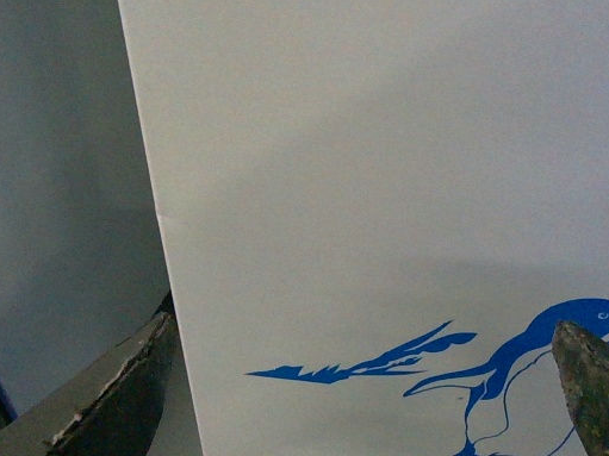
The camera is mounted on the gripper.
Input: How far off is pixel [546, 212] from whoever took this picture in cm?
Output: About 17.4 cm from the camera.
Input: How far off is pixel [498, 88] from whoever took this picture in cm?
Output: About 15.6 cm from the camera.
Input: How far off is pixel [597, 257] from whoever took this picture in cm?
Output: About 17.9 cm from the camera.
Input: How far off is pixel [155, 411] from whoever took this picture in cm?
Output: About 9.1 cm from the camera.
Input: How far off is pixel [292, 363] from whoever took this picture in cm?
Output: About 22.7 cm from the camera.
